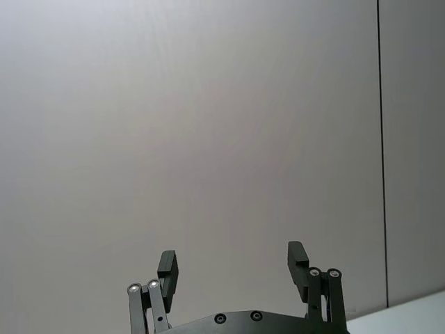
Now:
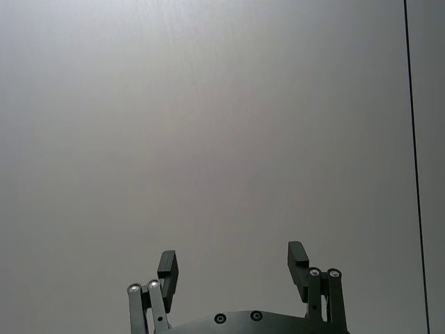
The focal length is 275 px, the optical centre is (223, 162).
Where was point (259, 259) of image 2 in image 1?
[228, 234]
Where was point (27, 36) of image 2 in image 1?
out of view
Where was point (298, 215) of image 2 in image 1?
[267, 189]
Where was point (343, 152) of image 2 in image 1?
[313, 124]
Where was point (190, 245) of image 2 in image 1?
[156, 223]
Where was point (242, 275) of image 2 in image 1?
[211, 250]
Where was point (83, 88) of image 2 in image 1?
[29, 51]
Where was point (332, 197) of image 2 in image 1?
[301, 170]
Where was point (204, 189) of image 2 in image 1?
[170, 164]
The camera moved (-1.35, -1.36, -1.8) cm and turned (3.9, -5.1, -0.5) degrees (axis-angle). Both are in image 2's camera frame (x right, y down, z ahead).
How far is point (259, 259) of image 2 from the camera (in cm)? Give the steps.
Same point in image 1: (228, 234)
Lens distortion: small
Without the rotation = (228, 234) rotated by (-3.9, 5.1, 0.5) degrees = (252, 255)
Parallax in x = 252 − 259 = -7 px, too small to triangulate
Depth by eye ≈ 48.5 cm
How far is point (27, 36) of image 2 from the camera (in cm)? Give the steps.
Same point in image 1: out of view, so can't triangulate
Depth by eye ≈ 42.3 cm
